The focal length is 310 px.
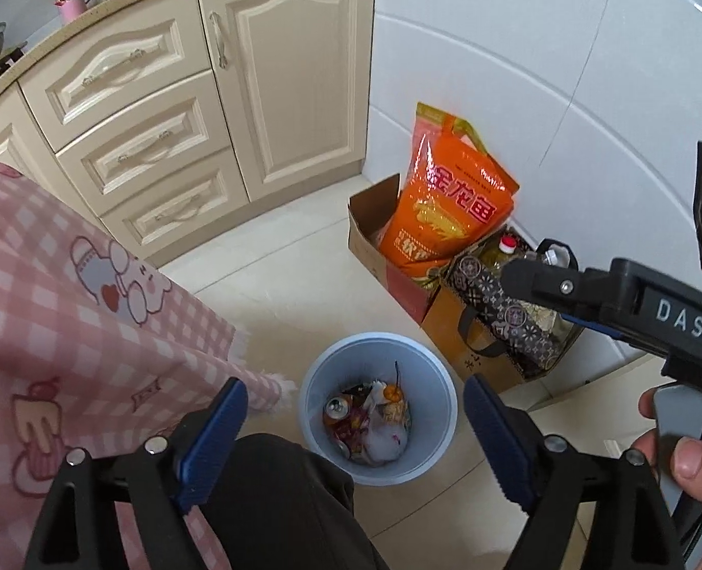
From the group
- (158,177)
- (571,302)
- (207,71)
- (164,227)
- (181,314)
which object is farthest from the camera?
(164,227)

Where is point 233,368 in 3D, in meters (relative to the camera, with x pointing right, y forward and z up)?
(-0.090, 0.221, -0.063)

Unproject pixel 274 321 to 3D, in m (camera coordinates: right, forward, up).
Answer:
(-0.200, 0.808, -0.096)

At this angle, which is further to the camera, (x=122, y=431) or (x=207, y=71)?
(x=207, y=71)

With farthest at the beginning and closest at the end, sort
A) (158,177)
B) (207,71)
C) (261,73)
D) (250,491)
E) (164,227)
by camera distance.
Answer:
1. (164,227)
2. (158,177)
3. (261,73)
4. (207,71)
5. (250,491)

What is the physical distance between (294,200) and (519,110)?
2.468ft

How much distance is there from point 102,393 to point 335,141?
3.031 feet

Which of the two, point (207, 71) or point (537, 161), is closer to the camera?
point (537, 161)

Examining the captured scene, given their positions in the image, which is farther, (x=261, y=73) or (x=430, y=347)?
(x=430, y=347)

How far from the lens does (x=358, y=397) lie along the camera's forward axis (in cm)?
64.6

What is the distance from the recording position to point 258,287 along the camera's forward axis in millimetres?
857

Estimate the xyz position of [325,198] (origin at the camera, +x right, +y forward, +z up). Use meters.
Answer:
(-0.085, 1.022, 0.288)

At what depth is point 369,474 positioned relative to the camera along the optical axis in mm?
419

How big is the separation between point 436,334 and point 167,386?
0.660 meters

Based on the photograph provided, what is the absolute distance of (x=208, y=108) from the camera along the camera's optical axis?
58.3 centimetres

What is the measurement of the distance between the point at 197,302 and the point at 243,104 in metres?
0.559

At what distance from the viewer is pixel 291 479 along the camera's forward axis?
0.733ft

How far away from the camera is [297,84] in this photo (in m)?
0.661

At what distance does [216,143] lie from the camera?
67.1 cm

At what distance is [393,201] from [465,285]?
396 millimetres

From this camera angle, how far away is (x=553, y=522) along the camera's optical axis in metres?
0.042

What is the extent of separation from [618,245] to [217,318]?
618 millimetres

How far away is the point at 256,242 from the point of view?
92.9 centimetres
